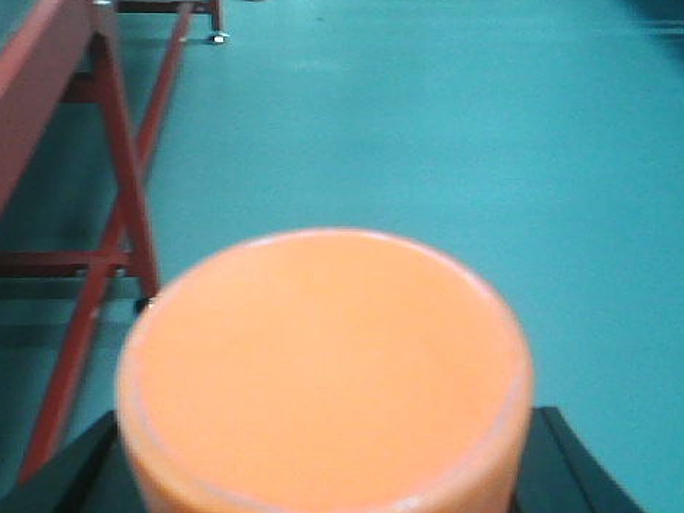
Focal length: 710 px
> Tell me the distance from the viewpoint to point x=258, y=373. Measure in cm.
9.1 cm from the camera.
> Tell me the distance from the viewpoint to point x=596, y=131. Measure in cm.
214.8 cm from the camera.
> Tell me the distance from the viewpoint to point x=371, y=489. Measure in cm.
7.8 cm from the camera.
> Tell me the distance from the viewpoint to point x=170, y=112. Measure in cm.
216.2 cm from the camera.
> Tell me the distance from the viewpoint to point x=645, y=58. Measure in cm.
247.8 cm from the camera.
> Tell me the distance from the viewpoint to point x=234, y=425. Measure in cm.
8.5 cm from the camera.
